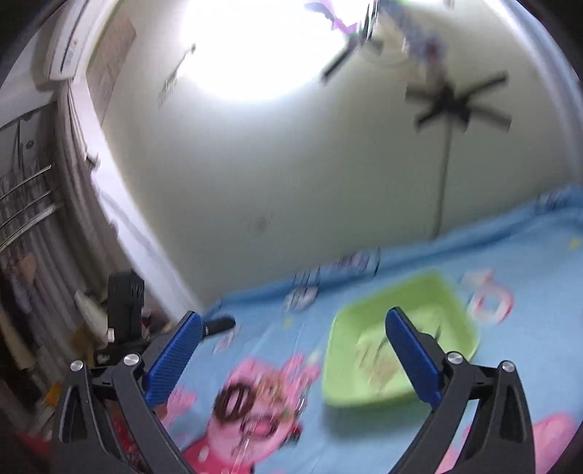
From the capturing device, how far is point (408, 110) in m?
0.29

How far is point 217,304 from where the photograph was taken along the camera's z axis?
796mm

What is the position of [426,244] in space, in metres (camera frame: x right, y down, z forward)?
(0.240, -0.007, 0.352)

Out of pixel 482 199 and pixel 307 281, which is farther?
pixel 307 281

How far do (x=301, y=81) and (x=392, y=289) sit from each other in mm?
399

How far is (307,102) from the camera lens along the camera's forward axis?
35.7cm

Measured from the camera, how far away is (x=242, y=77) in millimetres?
372

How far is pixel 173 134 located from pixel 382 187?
1.883 ft

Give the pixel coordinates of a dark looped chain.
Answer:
(233, 401)

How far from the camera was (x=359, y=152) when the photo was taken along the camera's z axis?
0.37m

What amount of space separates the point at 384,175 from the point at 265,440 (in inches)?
18.31

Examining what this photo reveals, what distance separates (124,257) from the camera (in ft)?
2.54

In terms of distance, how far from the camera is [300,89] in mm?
348

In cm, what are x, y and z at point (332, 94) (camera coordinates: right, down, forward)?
(7.1, -27.8, 33.1)

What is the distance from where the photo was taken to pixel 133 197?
30.66 inches

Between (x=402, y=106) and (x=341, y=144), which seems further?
(x=341, y=144)

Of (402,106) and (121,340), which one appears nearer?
(121,340)

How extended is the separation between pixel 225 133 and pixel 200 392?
59.0 centimetres
